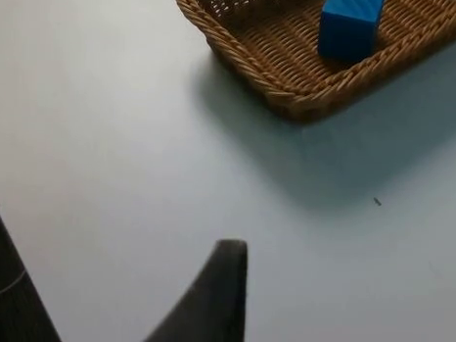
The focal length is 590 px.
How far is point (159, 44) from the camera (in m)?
0.59
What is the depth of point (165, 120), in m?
0.53
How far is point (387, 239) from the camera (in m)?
0.46
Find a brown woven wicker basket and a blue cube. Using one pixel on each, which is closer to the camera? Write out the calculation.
Brown woven wicker basket: at (255, 1), depth ≈ 60.9 cm
Blue cube: at (353, 6), depth ≈ 53.7 cm
Comparison: 53.7 < 60.9
Answer: blue cube
